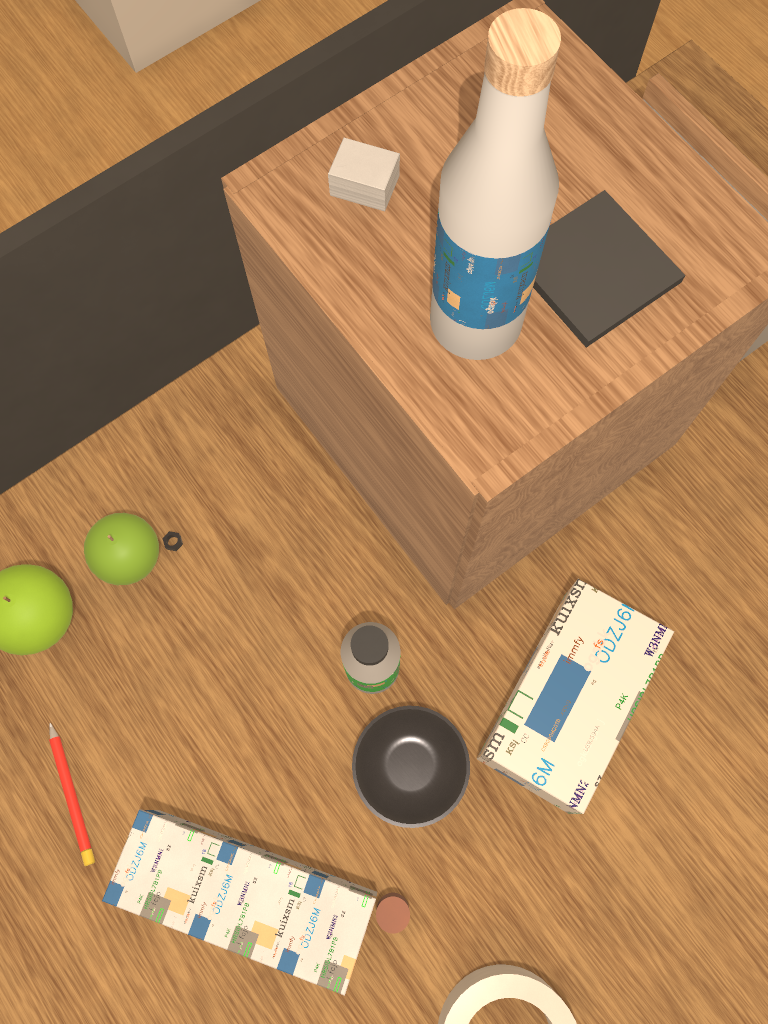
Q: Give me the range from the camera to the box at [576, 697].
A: around 0.778 m
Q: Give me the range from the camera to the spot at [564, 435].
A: around 0.581 m
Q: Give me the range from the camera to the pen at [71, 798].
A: around 0.811 m
